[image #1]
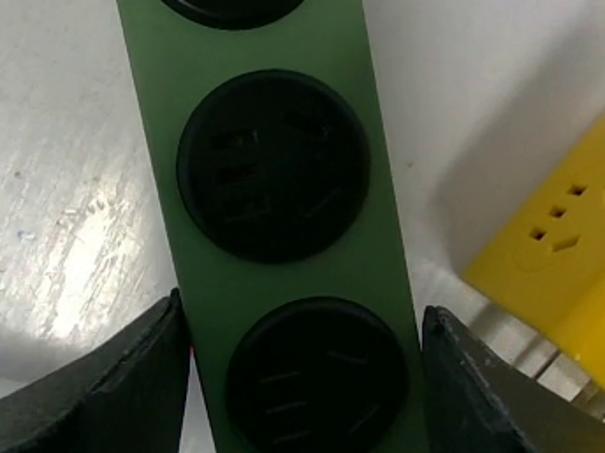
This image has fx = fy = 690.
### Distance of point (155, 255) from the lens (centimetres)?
16.3 cm.

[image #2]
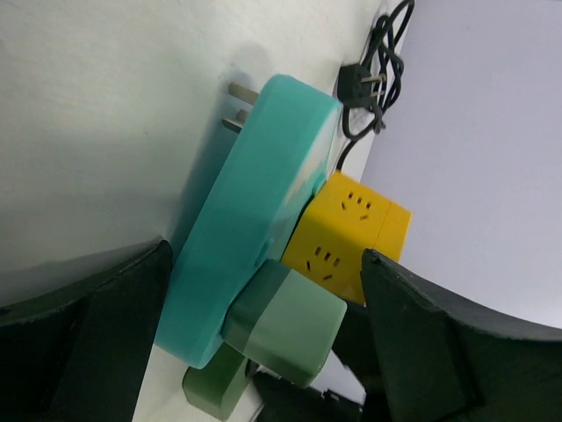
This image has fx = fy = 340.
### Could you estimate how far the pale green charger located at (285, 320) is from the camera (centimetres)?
15.0 cm.

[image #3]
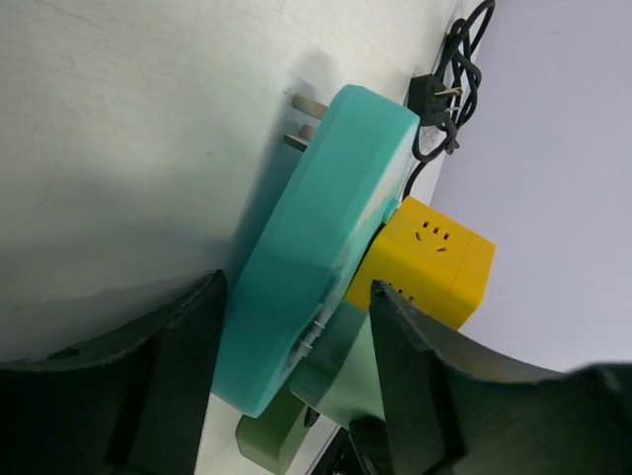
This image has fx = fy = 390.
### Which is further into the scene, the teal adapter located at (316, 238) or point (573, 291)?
Point (573, 291).

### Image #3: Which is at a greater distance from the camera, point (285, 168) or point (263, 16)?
Point (285, 168).

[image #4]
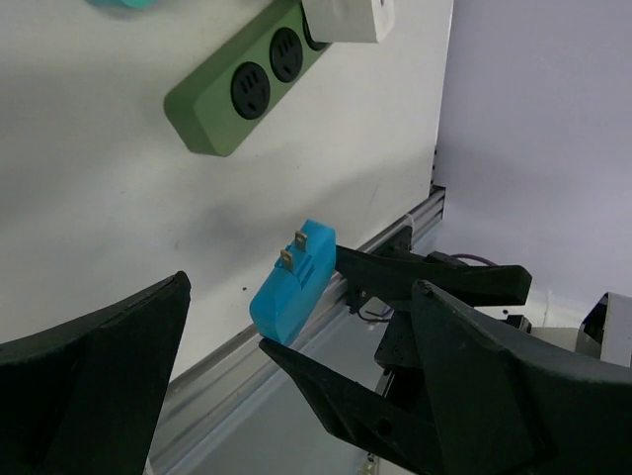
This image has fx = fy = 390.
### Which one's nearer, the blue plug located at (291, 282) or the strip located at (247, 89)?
The blue plug.

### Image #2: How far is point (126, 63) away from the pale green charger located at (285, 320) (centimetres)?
11.4 cm.

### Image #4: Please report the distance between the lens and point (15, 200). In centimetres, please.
18.9 cm.

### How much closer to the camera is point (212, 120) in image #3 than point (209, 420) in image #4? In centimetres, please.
23.2 cm.

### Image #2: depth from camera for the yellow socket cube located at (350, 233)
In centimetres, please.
19.4 cm.

